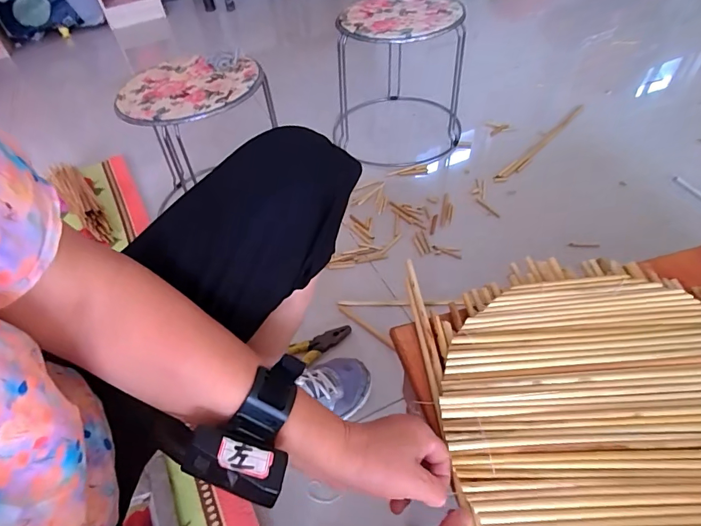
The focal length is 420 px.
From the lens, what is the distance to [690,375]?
16.95 inches

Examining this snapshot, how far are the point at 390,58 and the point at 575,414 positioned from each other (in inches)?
45.32

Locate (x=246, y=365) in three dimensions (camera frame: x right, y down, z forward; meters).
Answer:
(-0.080, 0.079, 0.320)

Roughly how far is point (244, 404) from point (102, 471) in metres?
0.115

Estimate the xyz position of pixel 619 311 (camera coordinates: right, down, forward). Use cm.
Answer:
(29.1, 5.3, 48.0)

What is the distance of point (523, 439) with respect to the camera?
39.8cm

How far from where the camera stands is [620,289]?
0.497 metres

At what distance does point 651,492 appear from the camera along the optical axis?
364mm

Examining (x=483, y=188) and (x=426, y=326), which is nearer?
(x=426, y=326)

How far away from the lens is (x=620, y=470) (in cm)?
37.6

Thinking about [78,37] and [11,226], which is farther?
[78,37]

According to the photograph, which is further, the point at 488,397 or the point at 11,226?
the point at 488,397

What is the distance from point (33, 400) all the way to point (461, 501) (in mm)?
335

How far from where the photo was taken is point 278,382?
0.330 metres

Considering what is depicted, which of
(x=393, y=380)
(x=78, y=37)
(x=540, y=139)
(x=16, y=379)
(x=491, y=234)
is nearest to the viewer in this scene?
(x=16, y=379)

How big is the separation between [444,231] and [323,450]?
68.8 cm

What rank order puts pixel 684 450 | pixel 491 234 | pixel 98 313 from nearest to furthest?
pixel 98 313
pixel 684 450
pixel 491 234

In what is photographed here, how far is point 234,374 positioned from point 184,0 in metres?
2.603

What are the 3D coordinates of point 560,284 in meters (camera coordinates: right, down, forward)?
(0.244, 0.025, 0.512)

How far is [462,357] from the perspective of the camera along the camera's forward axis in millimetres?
458

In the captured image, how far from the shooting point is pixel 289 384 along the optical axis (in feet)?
1.100

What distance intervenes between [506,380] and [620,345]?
0.127 meters

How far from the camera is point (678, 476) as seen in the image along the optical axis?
0.371m
